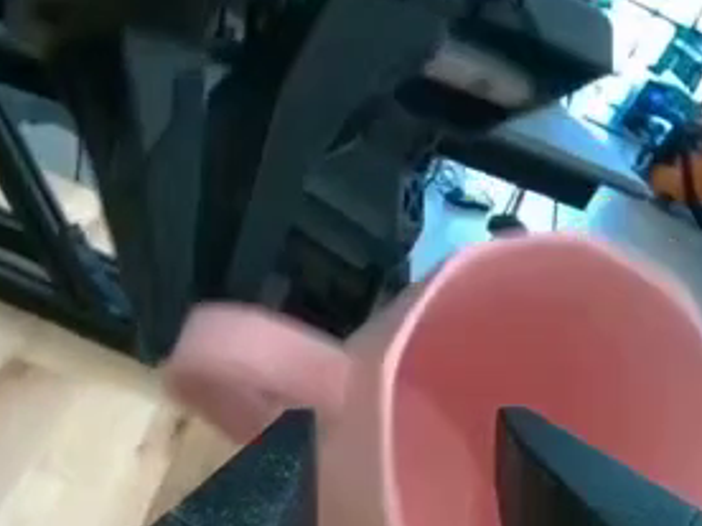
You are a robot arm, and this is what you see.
Would a gripper moving from the pink mug to the pink handle need to go leftward in the frame? Return JSON.
=> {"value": "yes"}
On a slide of this picture viewed from its reverse side, which way from the pink handle is the pink mug, left or right? Return JSON.
=> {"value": "left"}
